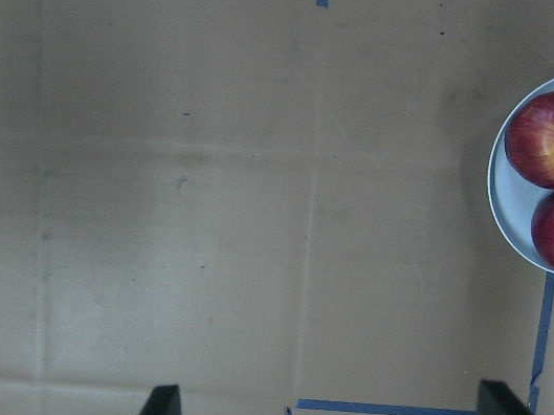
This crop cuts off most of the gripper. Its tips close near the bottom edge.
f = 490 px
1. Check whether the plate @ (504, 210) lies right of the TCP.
yes
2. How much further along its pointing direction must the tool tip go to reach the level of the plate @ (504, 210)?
approximately 29 cm
